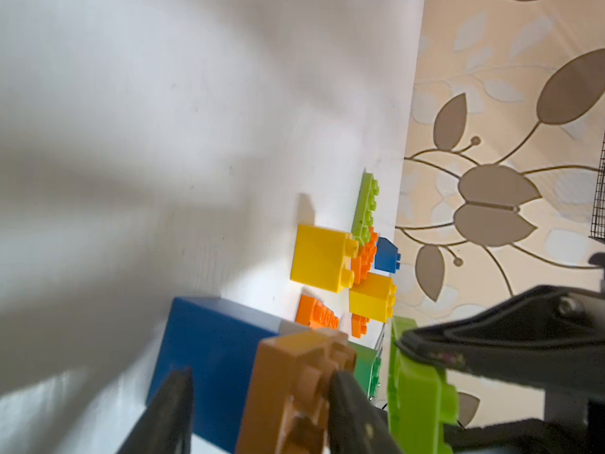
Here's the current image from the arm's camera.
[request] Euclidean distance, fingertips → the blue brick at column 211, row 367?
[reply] 1.7 cm.
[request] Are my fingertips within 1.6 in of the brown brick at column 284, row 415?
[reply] Yes.
